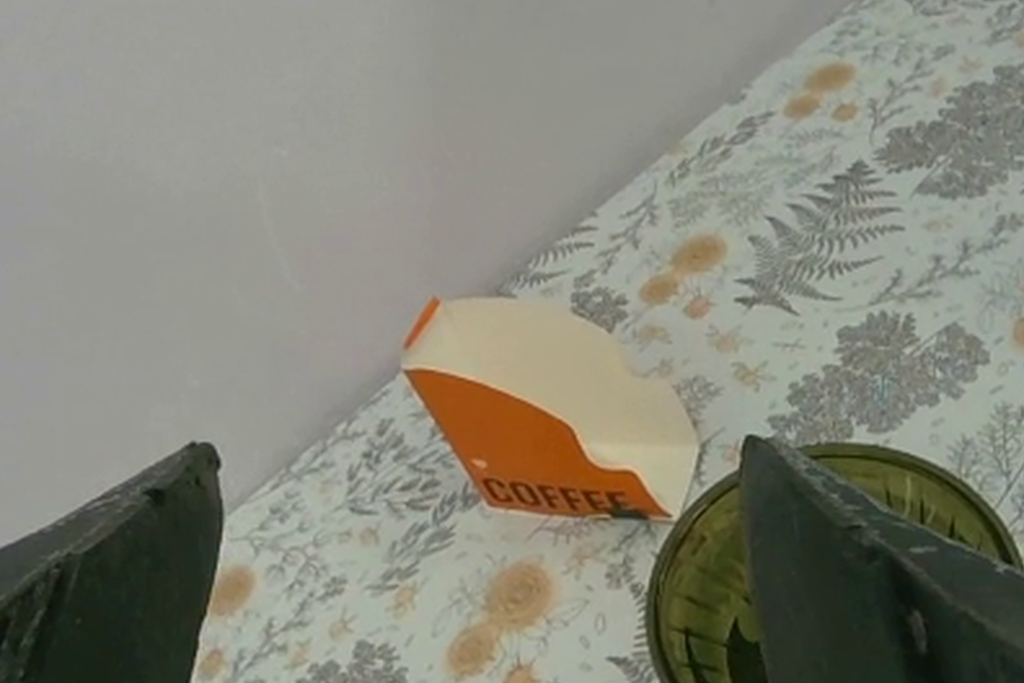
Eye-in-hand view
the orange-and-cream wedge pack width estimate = 158 mm
